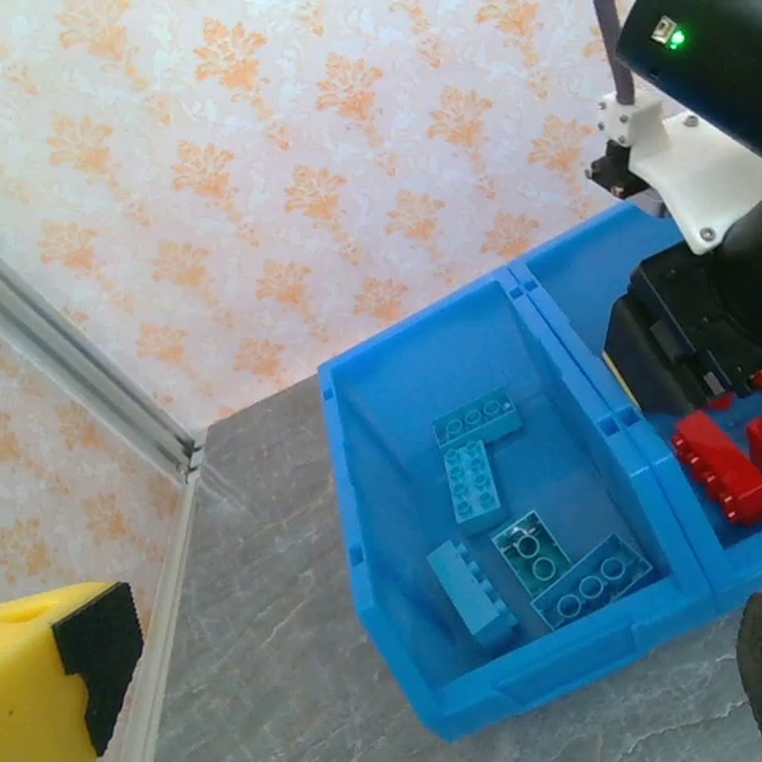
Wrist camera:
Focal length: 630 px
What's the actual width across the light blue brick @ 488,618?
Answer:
2.4cm.
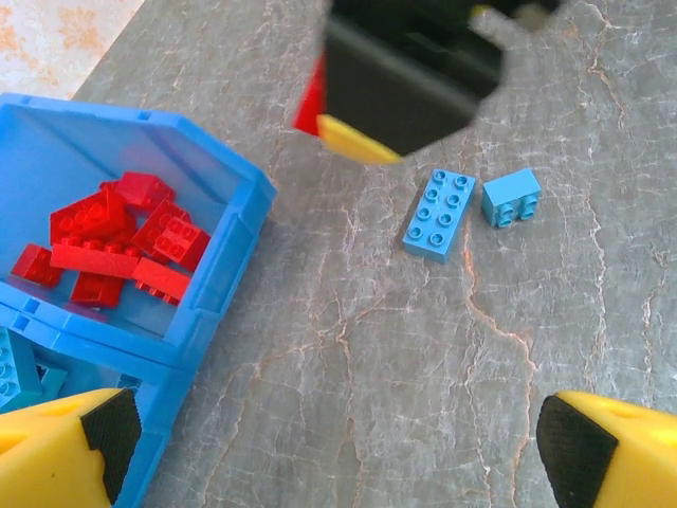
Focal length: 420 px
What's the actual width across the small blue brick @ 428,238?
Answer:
3.2cm.
